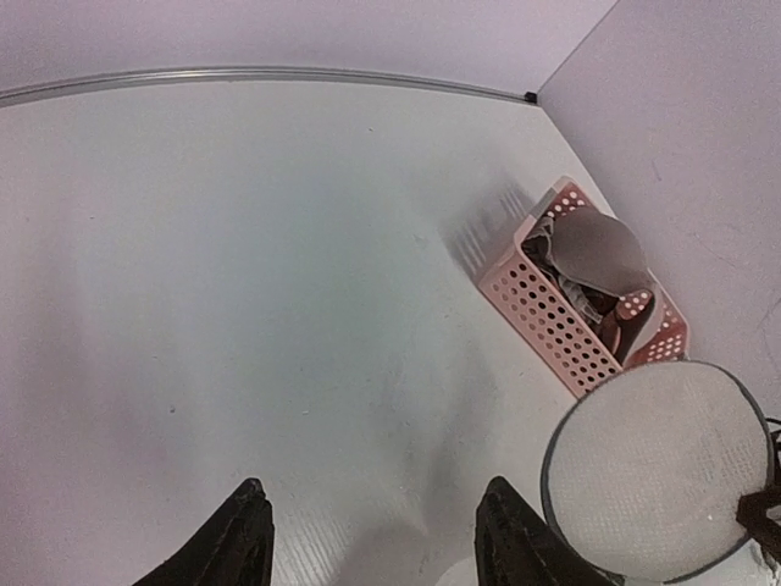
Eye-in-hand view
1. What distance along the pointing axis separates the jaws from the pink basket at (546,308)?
Approx. 29.0 centimeters.
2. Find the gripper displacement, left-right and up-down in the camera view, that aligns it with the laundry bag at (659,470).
The move is 17.5 centimeters right and 10.2 centimeters down.
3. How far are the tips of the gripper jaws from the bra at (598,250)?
The gap is 42.0 centimeters.
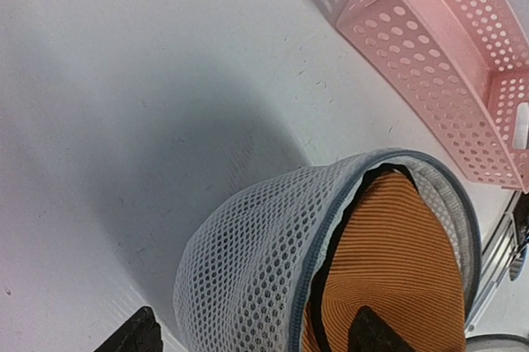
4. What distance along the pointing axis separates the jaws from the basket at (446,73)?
Approx. 15.6 centimeters.
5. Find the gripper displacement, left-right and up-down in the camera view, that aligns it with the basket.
The move is 15.0 centimeters right and 6.7 centimeters up.
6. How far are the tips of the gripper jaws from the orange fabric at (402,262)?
The gap is 7.3 centimeters.
